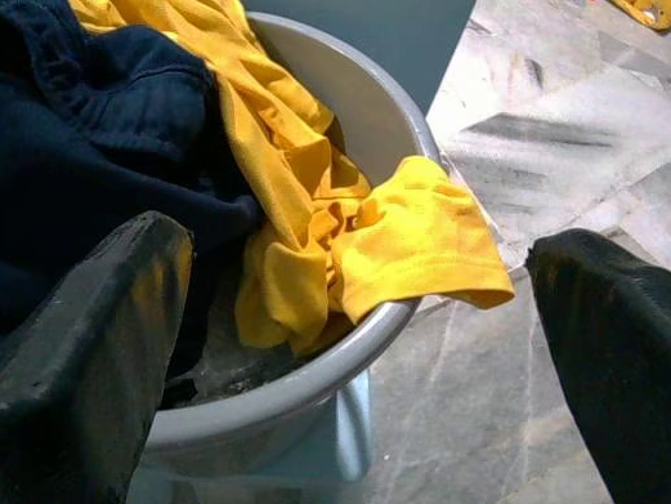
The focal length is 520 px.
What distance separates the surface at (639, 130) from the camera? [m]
That's 1.204 meters.
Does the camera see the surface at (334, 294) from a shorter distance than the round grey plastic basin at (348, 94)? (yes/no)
yes
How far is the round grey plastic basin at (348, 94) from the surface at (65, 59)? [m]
Just about 0.213 meters.
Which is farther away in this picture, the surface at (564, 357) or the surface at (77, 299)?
It's the surface at (564, 357).
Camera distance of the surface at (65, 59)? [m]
The camera is 0.207 meters from the surface at (65, 59).
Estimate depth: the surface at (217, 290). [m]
The camera is 0.275 meters from the surface at (217, 290).
